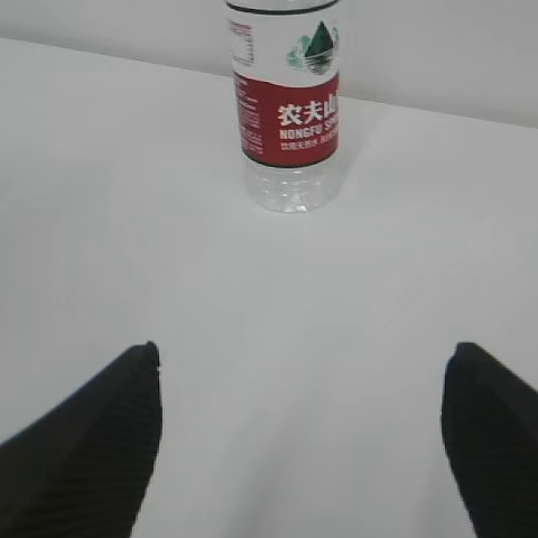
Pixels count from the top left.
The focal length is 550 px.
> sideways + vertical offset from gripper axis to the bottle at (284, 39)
0.004 meters to the left; 0.054 meters up
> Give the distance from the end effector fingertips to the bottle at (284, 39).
0.212 meters
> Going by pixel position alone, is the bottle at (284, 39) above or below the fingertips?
above
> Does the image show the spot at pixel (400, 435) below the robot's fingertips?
yes
